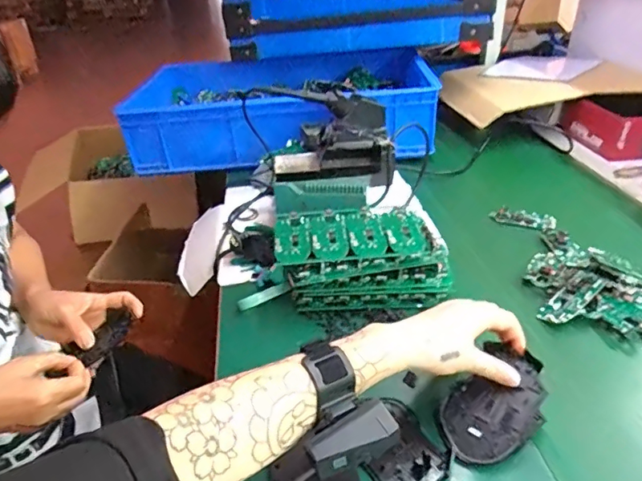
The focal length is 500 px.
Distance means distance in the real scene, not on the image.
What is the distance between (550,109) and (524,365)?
821 millimetres

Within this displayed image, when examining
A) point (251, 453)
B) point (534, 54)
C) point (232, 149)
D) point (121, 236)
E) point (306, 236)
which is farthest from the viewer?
point (534, 54)

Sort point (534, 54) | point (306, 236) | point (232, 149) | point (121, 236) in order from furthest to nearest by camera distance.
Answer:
point (534, 54) → point (121, 236) → point (232, 149) → point (306, 236)

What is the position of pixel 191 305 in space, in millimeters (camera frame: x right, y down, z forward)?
(-287, 143, 1098)

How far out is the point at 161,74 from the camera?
3.933 ft

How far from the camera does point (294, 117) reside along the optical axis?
965mm

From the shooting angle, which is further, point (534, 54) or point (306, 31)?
point (534, 54)

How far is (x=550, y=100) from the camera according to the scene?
109.2cm

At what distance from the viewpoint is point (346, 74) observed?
122.5 centimetres

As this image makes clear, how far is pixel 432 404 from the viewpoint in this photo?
0.493m

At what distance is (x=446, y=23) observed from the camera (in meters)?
1.090

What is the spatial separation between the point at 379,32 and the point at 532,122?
0.397m

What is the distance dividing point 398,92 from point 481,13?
0.330 meters

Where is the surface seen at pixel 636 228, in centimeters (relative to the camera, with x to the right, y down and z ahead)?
(55.5, -2.0, 87.3)

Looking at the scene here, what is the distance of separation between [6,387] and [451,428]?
0.444 metres

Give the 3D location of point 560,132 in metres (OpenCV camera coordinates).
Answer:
(0.501, -0.226, 1.038)

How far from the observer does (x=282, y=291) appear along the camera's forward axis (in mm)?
667

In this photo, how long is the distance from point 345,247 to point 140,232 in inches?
35.85

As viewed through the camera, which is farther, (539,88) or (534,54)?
(534,54)

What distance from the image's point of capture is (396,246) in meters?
0.626

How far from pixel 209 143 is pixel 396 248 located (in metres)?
0.565

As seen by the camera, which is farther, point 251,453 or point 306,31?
point 306,31

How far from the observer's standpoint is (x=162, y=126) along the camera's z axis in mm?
989
